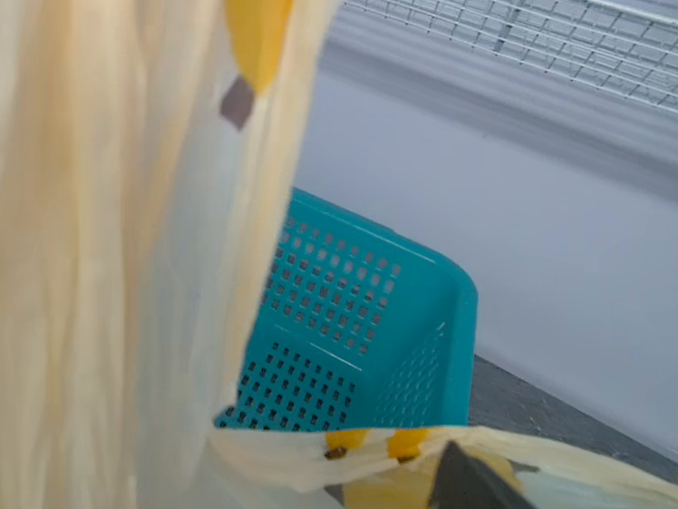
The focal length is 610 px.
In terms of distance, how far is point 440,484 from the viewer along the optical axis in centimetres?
10.4

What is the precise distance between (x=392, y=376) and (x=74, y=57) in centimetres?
46.7

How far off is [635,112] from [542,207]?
0.304 ft

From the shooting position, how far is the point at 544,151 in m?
0.547

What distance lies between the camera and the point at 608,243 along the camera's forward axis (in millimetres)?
566

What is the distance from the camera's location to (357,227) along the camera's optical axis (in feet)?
1.633

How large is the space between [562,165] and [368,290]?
17.7cm

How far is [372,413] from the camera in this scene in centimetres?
49.4

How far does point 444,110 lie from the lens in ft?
1.804

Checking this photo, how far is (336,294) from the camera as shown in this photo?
520 millimetres

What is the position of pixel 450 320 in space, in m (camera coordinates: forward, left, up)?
(0.458, -0.065, -0.037)

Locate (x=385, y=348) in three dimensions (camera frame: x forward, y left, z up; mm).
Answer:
(520, -28, -64)

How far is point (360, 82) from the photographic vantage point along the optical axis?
0.556m

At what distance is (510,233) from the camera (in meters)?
0.582

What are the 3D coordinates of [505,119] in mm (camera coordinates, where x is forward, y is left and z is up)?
(542, -124, 105)

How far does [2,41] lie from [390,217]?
565 mm
